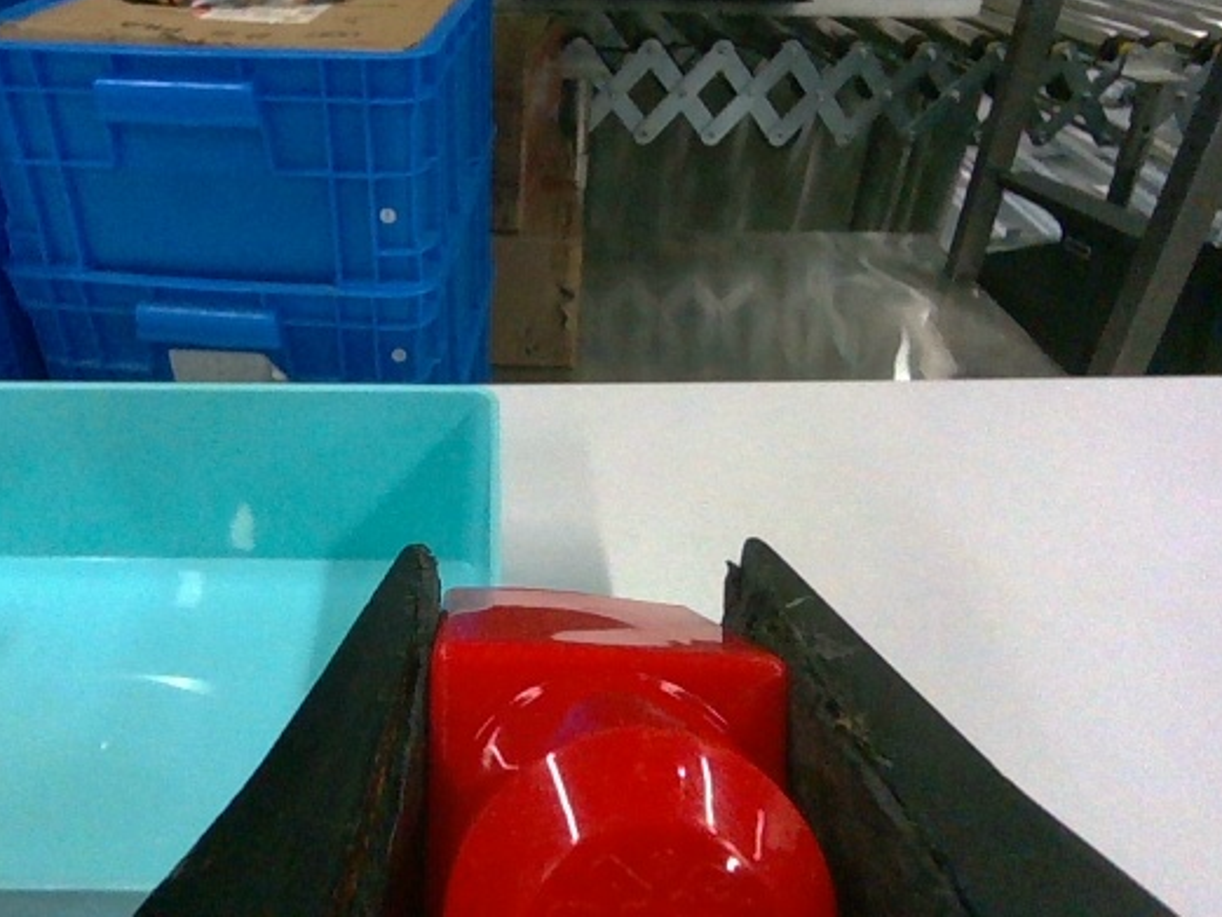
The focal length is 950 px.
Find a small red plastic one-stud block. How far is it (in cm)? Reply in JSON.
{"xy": [606, 730], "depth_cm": 6.9}
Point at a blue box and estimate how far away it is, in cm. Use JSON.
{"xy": [153, 160], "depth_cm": 61.3}
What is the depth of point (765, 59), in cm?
145.9
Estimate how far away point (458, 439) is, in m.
0.437
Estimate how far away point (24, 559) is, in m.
0.476
